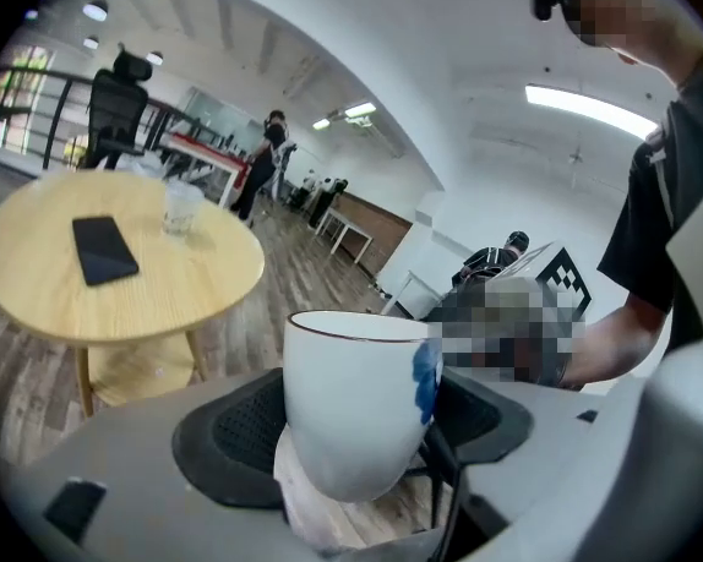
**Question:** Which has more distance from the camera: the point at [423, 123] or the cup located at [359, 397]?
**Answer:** the point at [423, 123]

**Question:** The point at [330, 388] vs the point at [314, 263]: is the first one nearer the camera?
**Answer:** yep

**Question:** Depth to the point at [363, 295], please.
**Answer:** 2.77 metres

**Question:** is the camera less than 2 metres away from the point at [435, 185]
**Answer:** nope

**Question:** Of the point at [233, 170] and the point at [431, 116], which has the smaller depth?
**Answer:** the point at [233, 170]

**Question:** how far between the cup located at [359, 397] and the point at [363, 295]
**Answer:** 2.73 metres

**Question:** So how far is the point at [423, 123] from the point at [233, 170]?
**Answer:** 2.45 metres

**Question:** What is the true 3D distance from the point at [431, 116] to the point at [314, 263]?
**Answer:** 2.78 metres

